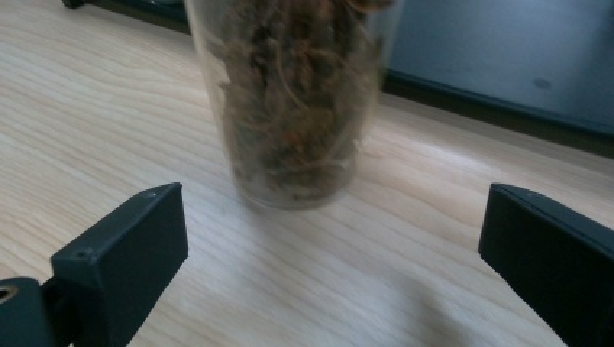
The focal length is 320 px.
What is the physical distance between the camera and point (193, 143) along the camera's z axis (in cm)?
15.8

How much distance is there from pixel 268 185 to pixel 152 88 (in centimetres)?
10.8

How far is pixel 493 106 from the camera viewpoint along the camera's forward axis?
0.521ft

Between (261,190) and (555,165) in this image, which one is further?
(555,165)

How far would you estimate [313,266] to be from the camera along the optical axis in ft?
0.394

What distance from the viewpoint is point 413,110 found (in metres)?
0.177

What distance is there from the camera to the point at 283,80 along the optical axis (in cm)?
9.5

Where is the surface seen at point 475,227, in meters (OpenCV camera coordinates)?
(0.071, 0.023, 0.132)

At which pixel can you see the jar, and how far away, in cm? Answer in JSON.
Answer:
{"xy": [293, 101], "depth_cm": 10.0}

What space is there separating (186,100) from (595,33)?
269 mm

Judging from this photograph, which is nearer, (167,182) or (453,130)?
(167,182)

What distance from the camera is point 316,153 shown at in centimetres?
11.5

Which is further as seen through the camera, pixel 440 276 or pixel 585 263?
pixel 440 276

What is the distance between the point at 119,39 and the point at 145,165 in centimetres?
12.3

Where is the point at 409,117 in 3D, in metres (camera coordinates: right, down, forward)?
(0.057, -0.031, 0.173)

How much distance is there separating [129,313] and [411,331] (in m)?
0.088

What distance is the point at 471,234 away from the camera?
0.130 meters

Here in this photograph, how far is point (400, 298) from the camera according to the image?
0.113 metres
